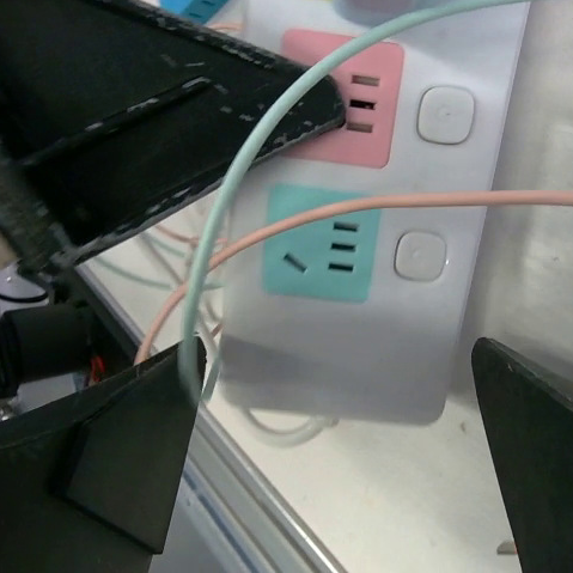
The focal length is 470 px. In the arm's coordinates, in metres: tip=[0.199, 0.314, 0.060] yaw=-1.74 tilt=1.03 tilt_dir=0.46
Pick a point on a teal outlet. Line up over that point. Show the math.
Teal outlet: pixel (322, 244)
Where the gripper would land: (337, 349)
Gap right in the image: about 0.003 m
Gap up in the image: about 0.033 m
Image right, in the arm's axes = (cos(yaw), sin(yaw)) = (cos(-1.74), sin(-1.74)) = (-0.168, -0.986)
Image up, in the arm's axes = (-sin(yaw), cos(yaw)) = (0.986, -0.168)
Move = gap right * image right + gap up * image up = 0.003 * (-0.168, -0.986) + 0.033 * (0.986, -0.168) = (0.032, -0.009) m
Target = tip + move = (0.199, 0.314) + (0.032, -0.009) = (0.231, 0.305) m
Length of the move = sqrt(0.032^2 + (-0.009)^2) = 0.033 m
Already lined up (within 0.02 m)? 0.033 >= 0.02, so no
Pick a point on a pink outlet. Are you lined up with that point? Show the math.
Pink outlet: pixel (383, 92)
Where the gripper would land: (337, 349)
Gap right in the image: about 0.019 m
Gap up in the image: about 0.075 m
Image right, in the arm's axes = (cos(yaw), sin(yaw)) = (cos(-1.74), sin(-1.74)) = (-0.168, -0.986)
Image up, in the arm's axes = (-sin(yaw), cos(yaw)) = (0.986, -0.168)
Move = gap right * image right + gap up * image up = 0.019 * (-0.168, -0.986) + 0.075 * (0.986, -0.168) = (0.071, -0.031) m
Target = tip + move = (0.199, 0.314) + (0.071, -0.031) = (0.270, 0.283) m
Length of the move = sqrt(0.071^2 + (-0.031)^2) = 0.077 m
Lined up (within 0.02 m)? 0.077 >= 0.02, so no
